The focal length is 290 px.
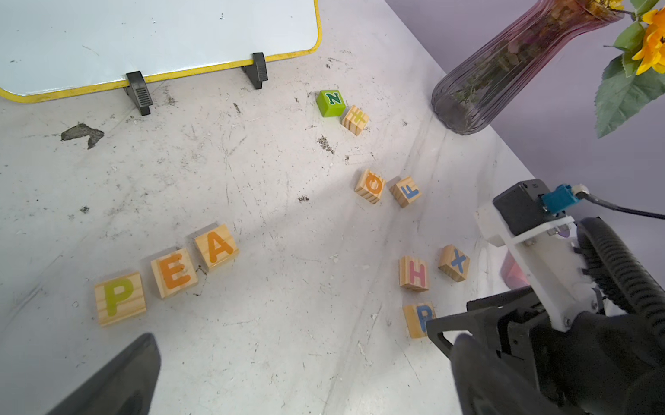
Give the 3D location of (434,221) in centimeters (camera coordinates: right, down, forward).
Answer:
(13.3, 1.5, 40.3)

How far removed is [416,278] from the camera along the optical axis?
33.6 centimetres

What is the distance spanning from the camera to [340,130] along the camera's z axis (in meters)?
0.397

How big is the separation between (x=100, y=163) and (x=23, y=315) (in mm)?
124

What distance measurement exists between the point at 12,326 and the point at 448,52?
742mm

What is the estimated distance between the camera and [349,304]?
0.306 meters

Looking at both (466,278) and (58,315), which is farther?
(466,278)

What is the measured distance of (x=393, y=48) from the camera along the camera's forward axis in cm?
53.5

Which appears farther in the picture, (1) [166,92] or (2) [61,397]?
(1) [166,92]

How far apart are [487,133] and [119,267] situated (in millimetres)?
582

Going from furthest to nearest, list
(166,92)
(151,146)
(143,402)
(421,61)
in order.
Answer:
1. (421,61)
2. (166,92)
3. (151,146)
4. (143,402)

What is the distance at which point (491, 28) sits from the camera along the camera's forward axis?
0.552 m

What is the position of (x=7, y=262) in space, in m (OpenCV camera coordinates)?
(-0.243, 0.039, 0.200)

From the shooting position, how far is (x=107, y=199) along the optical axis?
244mm

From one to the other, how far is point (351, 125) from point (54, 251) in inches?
13.11

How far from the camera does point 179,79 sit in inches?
12.53

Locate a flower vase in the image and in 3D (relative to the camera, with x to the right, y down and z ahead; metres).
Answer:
(498,65), at (0.236, -0.192, 0.425)

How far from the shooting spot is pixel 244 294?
0.871 ft
